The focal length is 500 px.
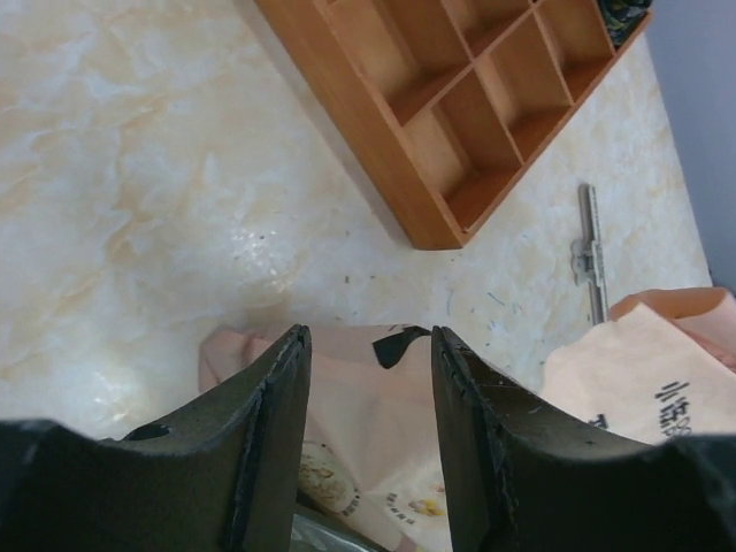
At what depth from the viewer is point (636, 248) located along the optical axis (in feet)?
1.834

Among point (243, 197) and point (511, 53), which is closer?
point (243, 197)

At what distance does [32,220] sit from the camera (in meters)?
0.235

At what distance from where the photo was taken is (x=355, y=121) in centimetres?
31.3

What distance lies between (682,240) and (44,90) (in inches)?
26.84

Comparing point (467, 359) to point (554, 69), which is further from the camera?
point (554, 69)

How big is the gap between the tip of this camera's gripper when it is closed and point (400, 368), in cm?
6.4

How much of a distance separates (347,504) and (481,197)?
0.744 feet

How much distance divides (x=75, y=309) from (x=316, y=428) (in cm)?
13.4

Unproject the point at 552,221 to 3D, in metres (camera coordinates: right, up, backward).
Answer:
(0.175, 0.052, -0.468)

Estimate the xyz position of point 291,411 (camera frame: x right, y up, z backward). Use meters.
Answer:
(-0.017, -0.029, -0.108)

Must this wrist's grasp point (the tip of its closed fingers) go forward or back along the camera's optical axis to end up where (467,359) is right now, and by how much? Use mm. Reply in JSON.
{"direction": "back", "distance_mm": 35}

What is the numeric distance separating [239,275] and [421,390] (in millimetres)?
140

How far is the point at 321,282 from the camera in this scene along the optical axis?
0.326 meters

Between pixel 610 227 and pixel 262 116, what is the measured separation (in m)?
0.395

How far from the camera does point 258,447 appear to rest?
7.9 centimetres

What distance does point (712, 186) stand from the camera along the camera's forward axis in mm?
673

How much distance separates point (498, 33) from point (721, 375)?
274mm

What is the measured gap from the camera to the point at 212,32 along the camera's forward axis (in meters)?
0.281

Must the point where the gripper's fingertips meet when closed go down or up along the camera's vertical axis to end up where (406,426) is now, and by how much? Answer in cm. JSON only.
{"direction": "down", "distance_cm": 4.3}

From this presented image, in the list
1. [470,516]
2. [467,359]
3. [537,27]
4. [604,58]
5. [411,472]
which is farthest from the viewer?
[604,58]

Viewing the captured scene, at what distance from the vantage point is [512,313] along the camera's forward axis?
0.437m

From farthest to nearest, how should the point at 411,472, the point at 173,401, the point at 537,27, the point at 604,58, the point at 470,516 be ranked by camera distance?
the point at 604,58
the point at 537,27
the point at 173,401
the point at 411,472
the point at 470,516

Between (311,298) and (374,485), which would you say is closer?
(374,485)

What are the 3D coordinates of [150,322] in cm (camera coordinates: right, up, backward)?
(-11.7, -2.5, -26.6)

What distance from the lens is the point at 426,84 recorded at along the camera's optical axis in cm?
36.0

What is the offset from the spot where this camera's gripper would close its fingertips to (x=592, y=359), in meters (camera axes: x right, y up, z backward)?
(0.079, -0.010, -0.026)
